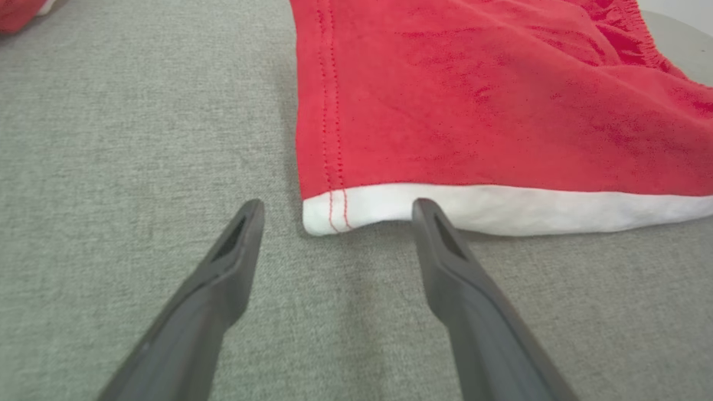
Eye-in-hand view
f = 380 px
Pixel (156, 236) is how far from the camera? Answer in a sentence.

From the viewpoint of this photo, pixel (156, 236) is 12.1 cm away.

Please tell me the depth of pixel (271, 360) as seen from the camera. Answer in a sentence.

Seen from the camera, pixel (271, 360) lies at a depth of 10.8 cm.

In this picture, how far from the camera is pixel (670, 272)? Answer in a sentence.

The distance between the lens and pixel (670, 272) is 16.2 cm.

